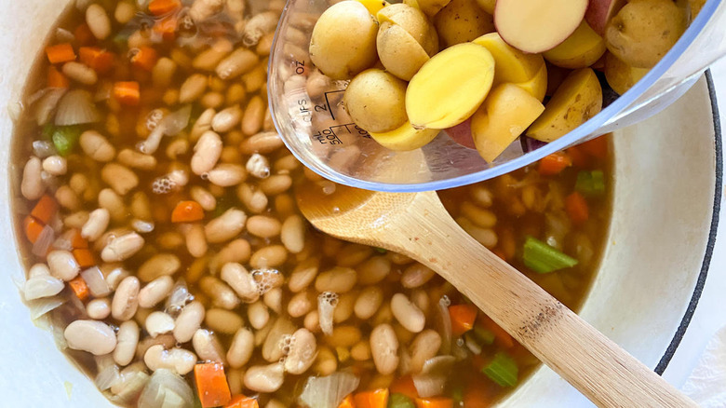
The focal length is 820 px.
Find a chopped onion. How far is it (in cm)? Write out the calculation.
Position in the image: (76, 109)
Edge pixels: (56, 113), (95, 106)
Apparent size = √((95 - 56)² + (113 - 106)²) = 40 px
True size ≈ 1.7 cm
Depth = focal length × true size / apparent size = 820 × 1.7 / 40 = 34.9 cm
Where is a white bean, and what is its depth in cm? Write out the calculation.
Position in the image: (90, 337)
Edge pixels: (63, 332), (115, 342)
Apparent size = √((115 - 63)² + (342 - 332)²) = 53 px
True size ≈ 2.1 cm
Depth = focal length × true size / apparent size = 820 × 2.1 / 53 = 32.5 cm
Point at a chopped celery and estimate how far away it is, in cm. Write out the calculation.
Position in the image: (544, 257)
Edge pixels: (524, 250), (573, 265)
Apparent size = √((573 - 524)² + (265 - 250)²) = 51 px
True size ≈ 2.1 cm
Depth = focal length × true size / apparent size = 820 × 2.1 / 51 = 33.8 cm
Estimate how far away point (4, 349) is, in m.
0.34
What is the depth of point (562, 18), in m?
0.24
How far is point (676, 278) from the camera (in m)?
0.32
